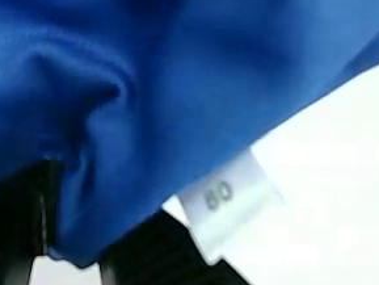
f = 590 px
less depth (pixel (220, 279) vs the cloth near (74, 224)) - Pixel (220, 279)
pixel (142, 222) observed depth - 11 cm
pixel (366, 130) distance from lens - 14 cm
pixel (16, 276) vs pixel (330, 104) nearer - Pixel (16, 276)
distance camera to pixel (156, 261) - 11 cm
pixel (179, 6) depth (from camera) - 12 cm
